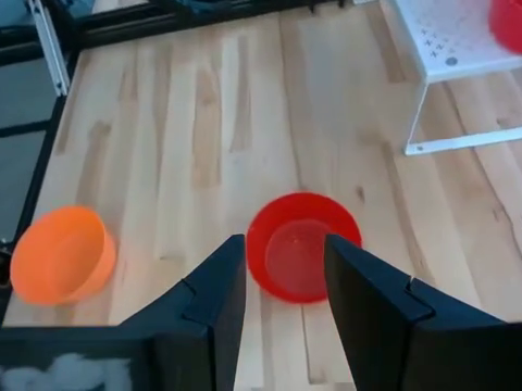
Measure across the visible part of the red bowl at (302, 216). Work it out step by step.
Actual size ≈ 12.1 cm
Opposite edges: (267, 291), (329, 198)
Size in pixels = √((329 − 267)² + (291 − 198)²) = 112 px
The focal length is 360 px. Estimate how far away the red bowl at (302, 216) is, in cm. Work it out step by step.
Distance from the camera = focal length × actual size ÷ size in pixels = 360 × 12.1 ÷ 112 = 38.9 cm
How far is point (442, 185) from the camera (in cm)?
41.1
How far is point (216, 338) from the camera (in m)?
0.061
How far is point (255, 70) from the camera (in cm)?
55.2
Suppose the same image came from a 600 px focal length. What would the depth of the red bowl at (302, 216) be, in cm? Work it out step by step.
Distance from the camera = focal length × actual size ÷ size in pixels = 600 × 12.1 ÷ 112 = 64.8 cm
